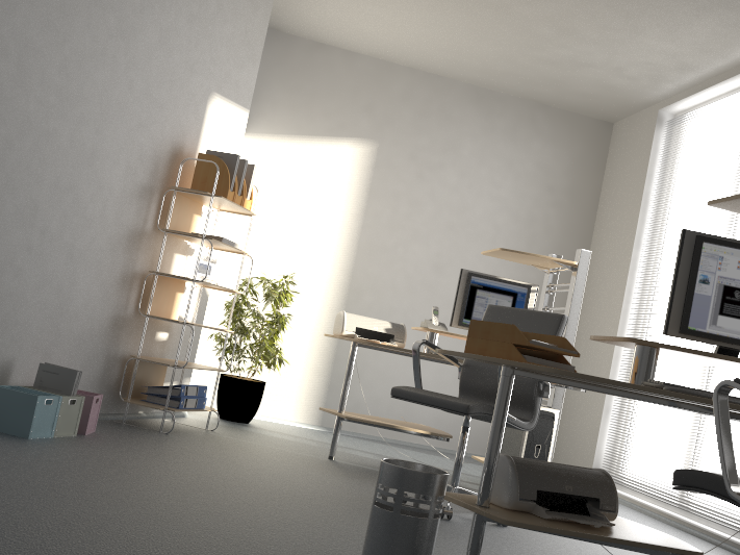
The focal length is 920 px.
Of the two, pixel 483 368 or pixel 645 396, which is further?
pixel 483 368

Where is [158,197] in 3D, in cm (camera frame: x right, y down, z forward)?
(-124, -47, 549)

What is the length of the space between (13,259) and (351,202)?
11.1 ft

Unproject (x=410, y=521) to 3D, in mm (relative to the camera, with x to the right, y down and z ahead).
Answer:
(116, 695, 2622)

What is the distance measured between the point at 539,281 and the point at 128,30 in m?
4.02

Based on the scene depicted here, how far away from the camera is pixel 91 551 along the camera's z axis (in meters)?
2.51

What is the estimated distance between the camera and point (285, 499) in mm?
3878

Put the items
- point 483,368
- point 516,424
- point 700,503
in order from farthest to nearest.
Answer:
point 700,503, point 483,368, point 516,424

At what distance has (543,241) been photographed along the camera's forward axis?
7643 millimetres

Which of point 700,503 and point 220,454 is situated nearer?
point 220,454

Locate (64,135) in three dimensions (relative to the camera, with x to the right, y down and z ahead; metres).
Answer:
(-1.48, -0.69, 4.57)

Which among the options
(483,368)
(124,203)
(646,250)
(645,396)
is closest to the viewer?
(645,396)

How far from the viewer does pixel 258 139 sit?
7.24m

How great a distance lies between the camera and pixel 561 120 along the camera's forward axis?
7716mm

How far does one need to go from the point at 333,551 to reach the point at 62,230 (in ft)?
7.98

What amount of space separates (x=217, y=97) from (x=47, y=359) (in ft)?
6.85

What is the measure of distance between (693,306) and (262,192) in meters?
4.60

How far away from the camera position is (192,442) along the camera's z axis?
5084mm

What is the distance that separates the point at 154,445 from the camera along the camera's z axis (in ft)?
15.4

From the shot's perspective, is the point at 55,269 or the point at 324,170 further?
the point at 324,170

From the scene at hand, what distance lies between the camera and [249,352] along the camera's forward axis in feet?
21.6

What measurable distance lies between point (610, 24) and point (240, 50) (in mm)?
2398

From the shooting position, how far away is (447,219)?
7.49 meters
